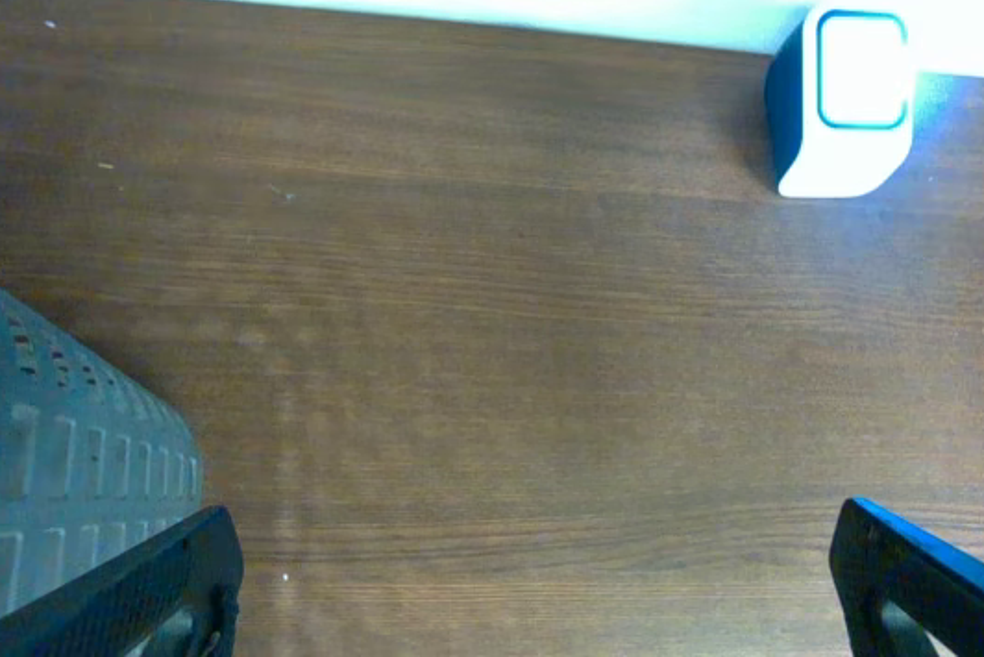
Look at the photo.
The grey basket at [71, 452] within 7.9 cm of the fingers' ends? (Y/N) N
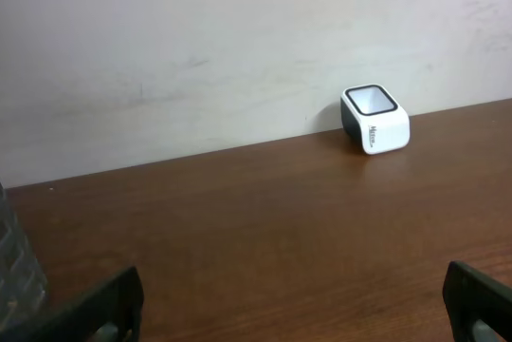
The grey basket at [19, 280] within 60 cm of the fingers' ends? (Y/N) Y
